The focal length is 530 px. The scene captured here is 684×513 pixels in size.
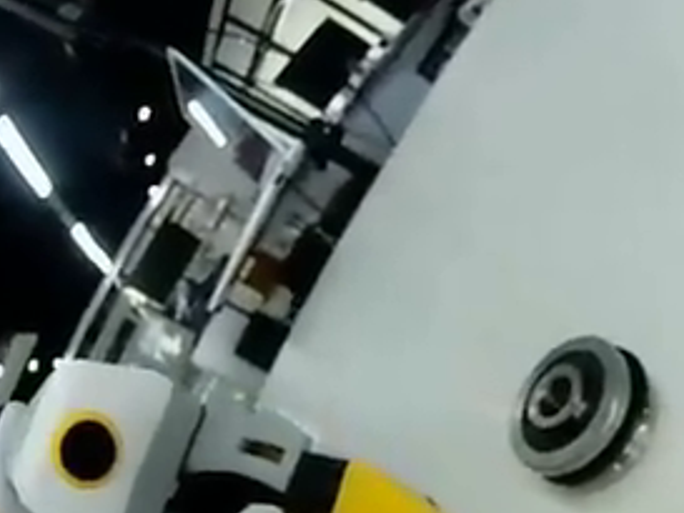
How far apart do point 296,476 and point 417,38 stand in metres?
2.130

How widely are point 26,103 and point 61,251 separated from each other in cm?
173.9

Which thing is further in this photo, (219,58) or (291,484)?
(219,58)

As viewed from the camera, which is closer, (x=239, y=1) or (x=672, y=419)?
(x=672, y=419)

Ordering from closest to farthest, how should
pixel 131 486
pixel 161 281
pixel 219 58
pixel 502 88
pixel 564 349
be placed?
pixel 564 349 → pixel 131 486 → pixel 502 88 → pixel 161 281 → pixel 219 58

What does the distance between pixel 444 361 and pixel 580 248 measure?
3.52 inches

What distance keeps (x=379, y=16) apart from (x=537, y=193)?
389.8 cm

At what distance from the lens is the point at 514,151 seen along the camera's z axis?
0.329 m

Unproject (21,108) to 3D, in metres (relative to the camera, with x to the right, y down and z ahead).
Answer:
(-2.189, -1.078, 3.035)

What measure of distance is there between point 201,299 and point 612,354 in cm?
372.4

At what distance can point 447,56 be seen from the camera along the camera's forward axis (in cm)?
205.5

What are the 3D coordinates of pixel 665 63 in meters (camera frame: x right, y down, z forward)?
(0.156, -0.105, 0.218)

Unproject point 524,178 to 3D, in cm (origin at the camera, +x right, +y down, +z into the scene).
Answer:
(10.4, -4.7, 29.2)

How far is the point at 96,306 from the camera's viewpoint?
5008mm

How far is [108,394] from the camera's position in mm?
174

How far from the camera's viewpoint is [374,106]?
7.154 feet

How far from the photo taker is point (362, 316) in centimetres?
42.3

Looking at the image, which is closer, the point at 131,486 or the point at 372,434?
the point at 131,486

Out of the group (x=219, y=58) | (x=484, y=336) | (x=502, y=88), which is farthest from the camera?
(x=219, y=58)

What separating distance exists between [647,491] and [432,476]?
10.7cm

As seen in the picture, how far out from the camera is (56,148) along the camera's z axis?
12.036 ft

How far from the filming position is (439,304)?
0.297m

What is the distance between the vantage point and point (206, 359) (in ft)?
11.981
